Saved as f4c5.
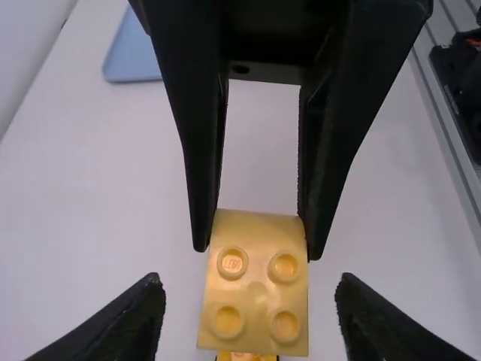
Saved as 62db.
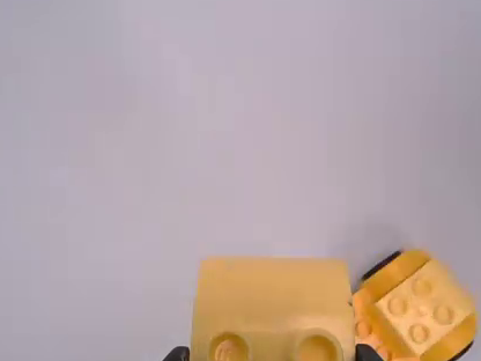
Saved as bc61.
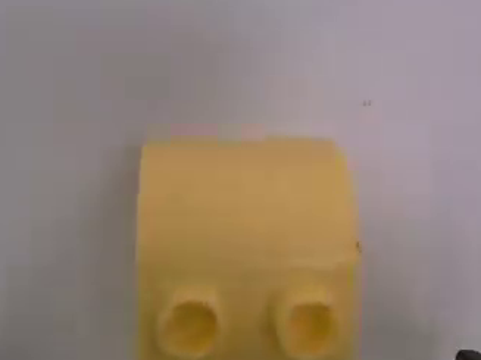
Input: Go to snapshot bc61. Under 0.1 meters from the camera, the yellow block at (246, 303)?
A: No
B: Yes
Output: B
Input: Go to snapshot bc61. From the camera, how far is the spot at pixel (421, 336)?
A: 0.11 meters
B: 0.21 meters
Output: A
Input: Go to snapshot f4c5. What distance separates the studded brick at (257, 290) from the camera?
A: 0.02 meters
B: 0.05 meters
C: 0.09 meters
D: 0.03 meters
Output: C
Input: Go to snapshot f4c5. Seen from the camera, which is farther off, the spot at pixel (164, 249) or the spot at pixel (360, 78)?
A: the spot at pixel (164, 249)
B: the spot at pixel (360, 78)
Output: A
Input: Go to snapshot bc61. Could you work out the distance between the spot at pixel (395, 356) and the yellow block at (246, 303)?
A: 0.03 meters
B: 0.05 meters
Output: B
